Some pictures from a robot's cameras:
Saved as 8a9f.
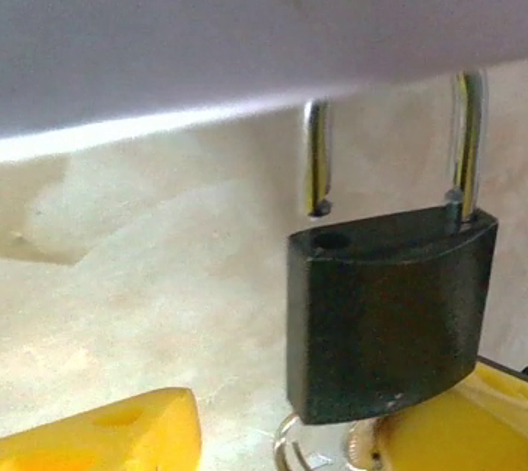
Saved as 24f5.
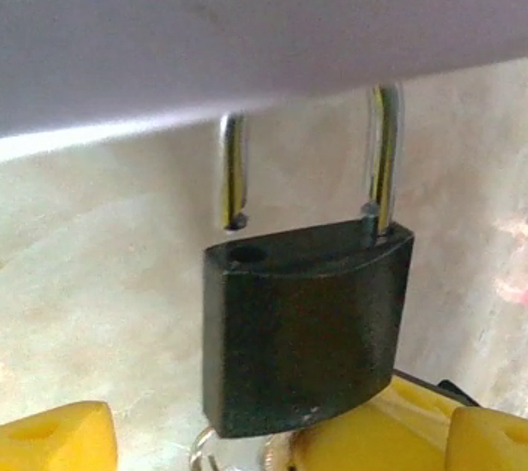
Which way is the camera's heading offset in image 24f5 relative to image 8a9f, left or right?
right
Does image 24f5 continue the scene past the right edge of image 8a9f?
yes
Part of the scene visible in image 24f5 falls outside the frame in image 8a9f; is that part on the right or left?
right
